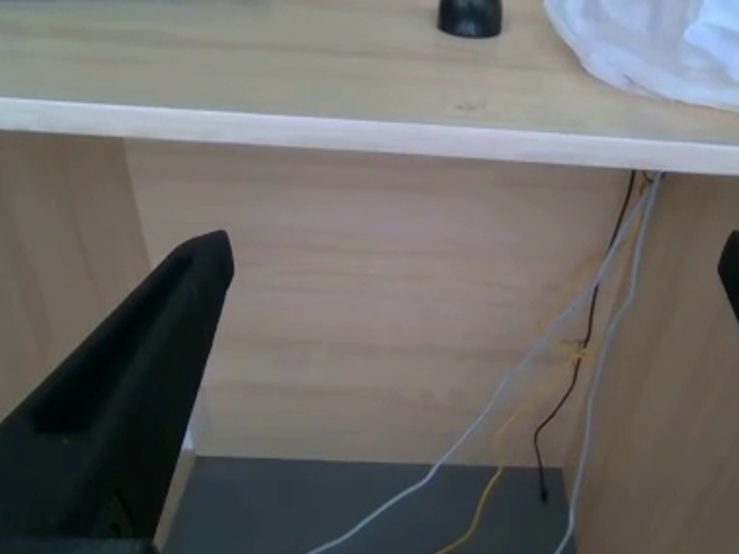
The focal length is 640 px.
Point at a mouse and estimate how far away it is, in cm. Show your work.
Location: (470, 8)
Edge pixels: (439, 9), (502, 9)
Apparent size = 502 - 439 = 63 px
Real size: about 4.9 cm
Depth = focal length * real size / apparent size = 640 * 4.9 / 63 = 49.8 cm
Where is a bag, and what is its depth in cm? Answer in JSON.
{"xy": [671, 32], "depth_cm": 36.7}
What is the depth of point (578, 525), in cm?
117.7
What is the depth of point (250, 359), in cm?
111.9
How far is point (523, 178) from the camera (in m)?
0.900
